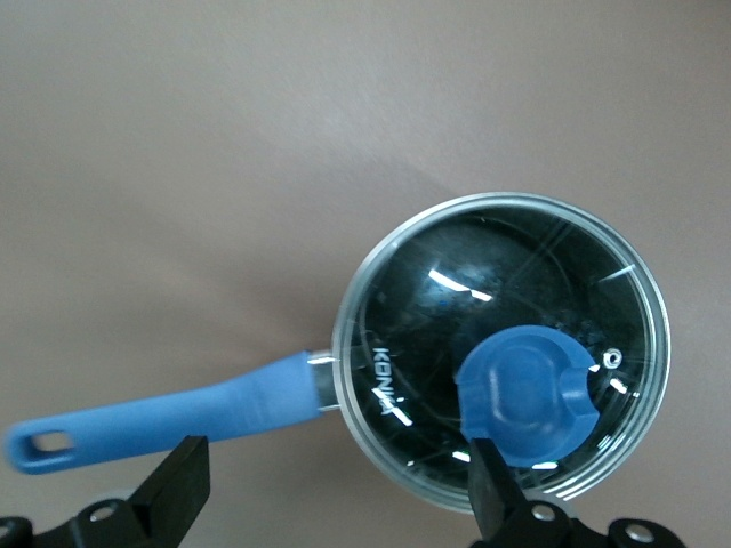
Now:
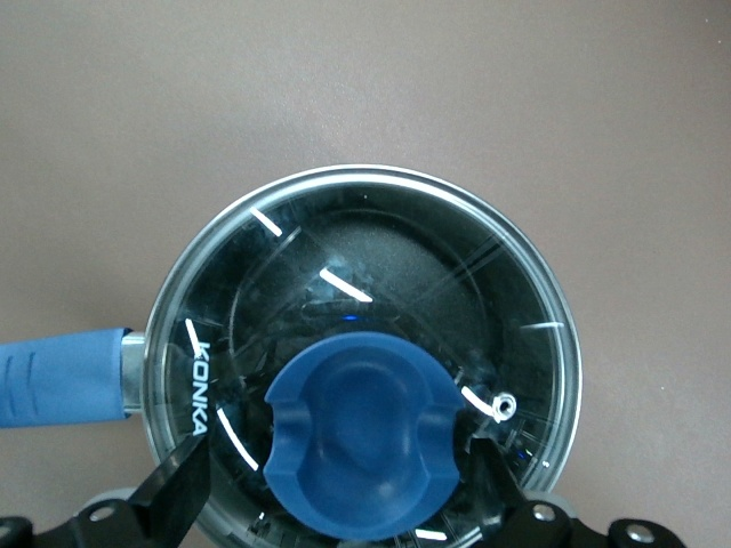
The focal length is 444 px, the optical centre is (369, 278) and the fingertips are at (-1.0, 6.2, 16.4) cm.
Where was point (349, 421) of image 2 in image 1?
[512, 388]
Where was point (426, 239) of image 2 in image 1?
[509, 231]
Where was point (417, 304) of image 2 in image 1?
[521, 288]
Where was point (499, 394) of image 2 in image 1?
[607, 350]
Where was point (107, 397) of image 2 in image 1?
[309, 403]
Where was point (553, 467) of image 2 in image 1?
[654, 398]
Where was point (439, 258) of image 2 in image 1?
[521, 244]
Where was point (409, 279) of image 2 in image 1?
[503, 267]
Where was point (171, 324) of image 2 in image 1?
[350, 341]
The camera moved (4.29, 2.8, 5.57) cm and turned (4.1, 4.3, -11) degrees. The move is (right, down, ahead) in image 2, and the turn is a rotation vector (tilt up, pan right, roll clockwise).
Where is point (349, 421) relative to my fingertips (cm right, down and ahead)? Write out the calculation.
In image 1: (512, 388)
Lens distortion: small
Without the rotation = (512, 388) rotated by (-4.1, -4.3, 11) degrees = (452, 442)
Shift in x = 452 - 349 = 103 px
Pixels from centre = 452 - 369 = 83 px
Depth = (focal length × move right - pixels from centre × move ahead) / shift = (444 × 4.29 - 83 × 5.57) / 103 = (1904.76 - 462.31) / 103 = 1442.45 / 103 = 14.0 cm
Right of the camera = (x - centre x) × depth / focal length = (349 - 369) × 14.0 / 444 = -0.6 cm
Down from the camera = (y - centre y) × depth / focal length = (421 - 278) × 14.0 / 444 = 4.5 cm
Offset = (right, down, depth) - fingertips = (-0.6, 4.5, 14.0) - (-1.0, 6.2, 16.4) = (0.4, -1.7, -2.4) cm
Between the fingers? no
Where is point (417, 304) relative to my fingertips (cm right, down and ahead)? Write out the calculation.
In image 1: (521, 288)
Lens distortion: small
Without the rotation = (521, 288) rotated by (-4.1, -4.3, 11) degrees = (478, 344)
Shift in x = 478 - 417 = 61 px
Pixels from centre = 478 - 369 = 109 px
Depth = (focal length × move right - pixels from centre × move ahead) / shift = (444 × 4.29 - 109 × 5.57) / 61 = (1904.76 - 607.13) / 61 = 1297.63 / 61 = 21.3 cm
Right of the camera = (x - centre x) × depth / focal length = (417 - 369) × 21.3 / 444 = 2.3 cm
Down from the camera = (y - centre y) × depth / focal length = (304 - 278) × 21.3 / 444 = 1.2 cm
Offset = (right, down, depth) - fingertips = (2.3, 1.2, 21.3) - (-1.0, 6.2, 16.4) = (3.3, -5.0, 4.9) cm
Between the fingers? no
